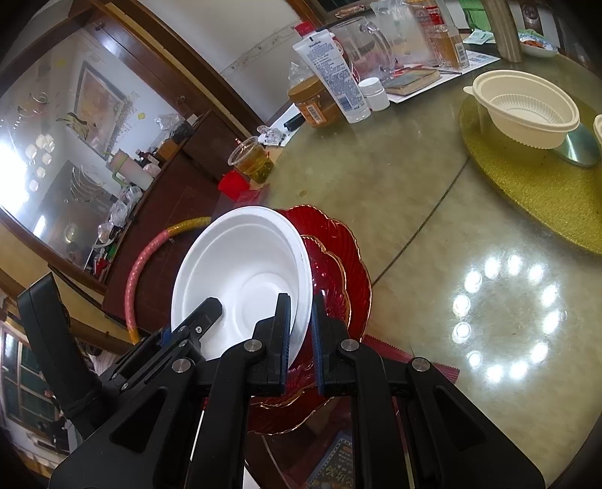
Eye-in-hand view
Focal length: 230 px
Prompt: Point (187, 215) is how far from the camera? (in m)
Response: 1.055 m

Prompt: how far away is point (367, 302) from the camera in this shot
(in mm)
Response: 131 mm

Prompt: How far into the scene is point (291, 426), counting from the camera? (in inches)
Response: 4.3 in

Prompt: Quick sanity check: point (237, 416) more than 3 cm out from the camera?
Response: yep

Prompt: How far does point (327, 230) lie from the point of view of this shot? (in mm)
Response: 180 mm

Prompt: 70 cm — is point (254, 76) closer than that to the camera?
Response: nope

